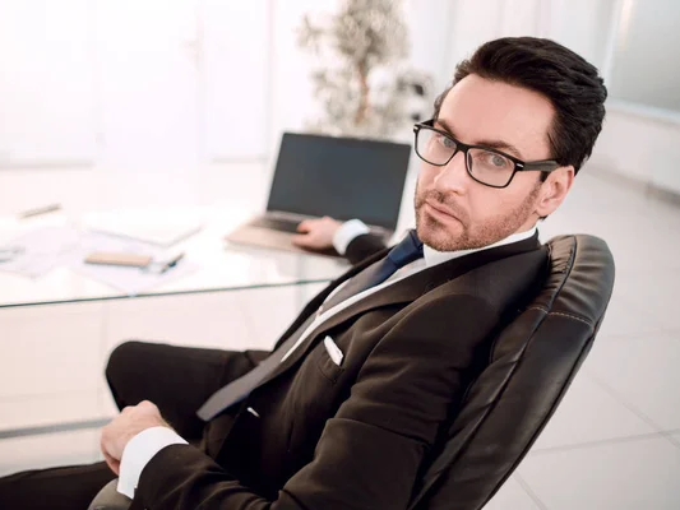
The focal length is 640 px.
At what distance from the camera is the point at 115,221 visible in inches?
82.2

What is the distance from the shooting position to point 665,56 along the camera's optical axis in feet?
16.3

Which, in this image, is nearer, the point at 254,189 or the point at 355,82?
the point at 355,82

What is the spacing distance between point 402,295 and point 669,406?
1.81 metres

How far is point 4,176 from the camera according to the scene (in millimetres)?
5070

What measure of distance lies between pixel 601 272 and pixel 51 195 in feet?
14.5

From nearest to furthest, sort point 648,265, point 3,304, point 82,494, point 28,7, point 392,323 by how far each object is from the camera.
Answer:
point 392,323 < point 82,494 < point 3,304 < point 648,265 < point 28,7

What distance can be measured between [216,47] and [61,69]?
4.13 feet

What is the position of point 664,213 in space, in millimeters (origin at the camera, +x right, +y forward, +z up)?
(2340, 4702, 300)

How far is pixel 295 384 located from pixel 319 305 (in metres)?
0.32

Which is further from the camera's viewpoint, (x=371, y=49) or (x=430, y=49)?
(x=430, y=49)

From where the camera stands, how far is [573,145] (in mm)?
1081

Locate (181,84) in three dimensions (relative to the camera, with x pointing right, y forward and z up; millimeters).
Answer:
(-1356, 5492, 1460)

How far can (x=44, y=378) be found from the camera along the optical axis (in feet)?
7.85

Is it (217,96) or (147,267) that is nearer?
(147,267)

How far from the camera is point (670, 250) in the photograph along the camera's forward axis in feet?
13.1

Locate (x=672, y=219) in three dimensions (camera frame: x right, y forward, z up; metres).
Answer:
(2.33, 4.56, 0.25)

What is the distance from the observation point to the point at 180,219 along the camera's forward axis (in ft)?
6.93

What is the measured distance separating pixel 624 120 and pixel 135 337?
4.44 m

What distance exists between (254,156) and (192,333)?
334 cm

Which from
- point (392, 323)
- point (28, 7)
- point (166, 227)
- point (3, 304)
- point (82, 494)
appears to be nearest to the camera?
point (392, 323)

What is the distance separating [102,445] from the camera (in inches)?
43.7

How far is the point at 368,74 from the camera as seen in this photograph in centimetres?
278
